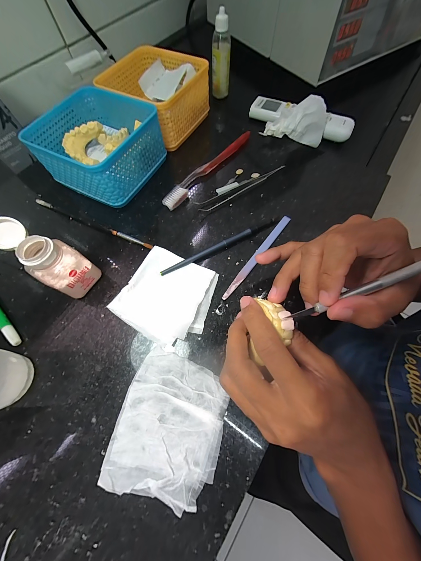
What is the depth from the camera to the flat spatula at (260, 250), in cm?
23.6
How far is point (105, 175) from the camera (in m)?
0.242
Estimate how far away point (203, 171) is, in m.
0.282
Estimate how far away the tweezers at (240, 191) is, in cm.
27.3
